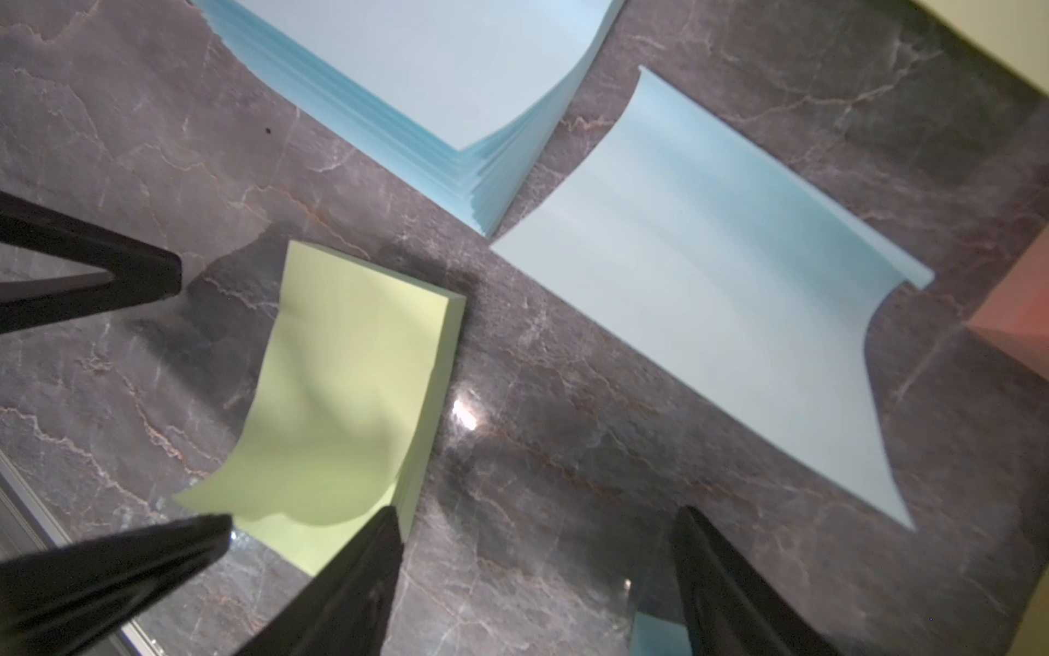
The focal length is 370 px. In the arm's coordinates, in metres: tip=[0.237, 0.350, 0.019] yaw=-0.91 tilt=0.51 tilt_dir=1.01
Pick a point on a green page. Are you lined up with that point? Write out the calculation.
Green page: at (333, 438)
Where the gripper would land: (543, 507)
Gap right in the image: about -0.057 m
Gap up in the image: about 0.019 m
Image right, in the arm's axes = (cos(yaw), sin(yaw)) = (cos(-0.91), sin(-0.91)) = (0.614, -0.790)
Image up, in the arm's axes = (-sin(yaw), cos(yaw)) = (0.790, 0.614)
Move = gap right * image right + gap up * image up = -0.057 * (0.614, -0.790) + 0.019 * (0.790, 0.614) = (-0.020, 0.057) m
New position = tip + move = (0.237, 0.350) + (-0.020, 0.057) = (0.217, 0.407) m
Distance to move = sqrt((-0.020)^2 + 0.057^2) = 0.060 m
Lined up (within 0.02 m)? 0.060 >= 0.02, so no
